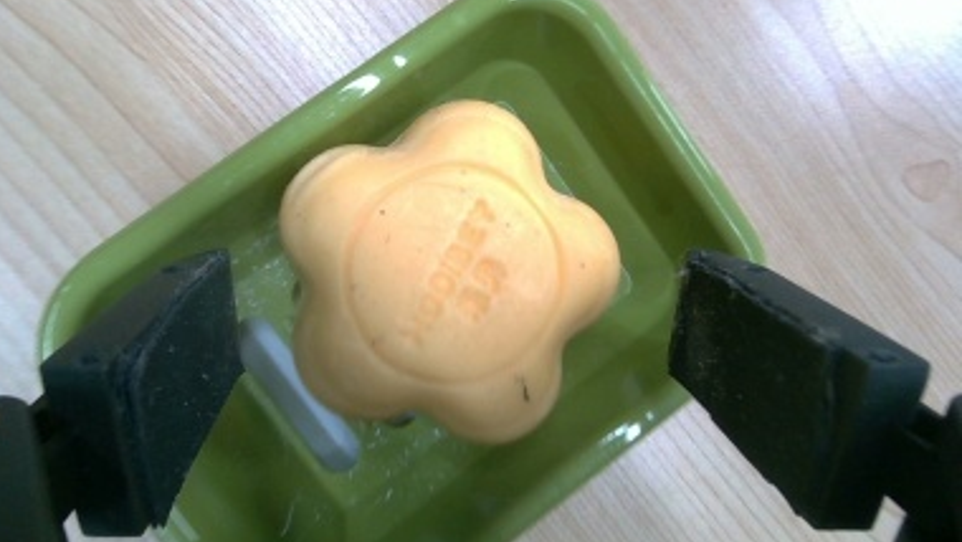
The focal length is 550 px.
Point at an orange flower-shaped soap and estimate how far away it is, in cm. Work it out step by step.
Location: (446, 269)
Edges: (294, 345), (602, 222)
Size in pixels = √((602 - 294)² + (345 - 222)²) = 332 px
Actual size ≈ 6.2 cm
Distance = focal length × actual size / size in pixels = 550 × 6.2 / 332 = 10.3 cm
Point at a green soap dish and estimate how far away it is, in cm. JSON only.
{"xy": [573, 36], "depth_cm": 11.9}
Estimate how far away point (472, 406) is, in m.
0.098
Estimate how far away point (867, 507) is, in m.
0.063
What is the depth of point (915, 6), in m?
0.159
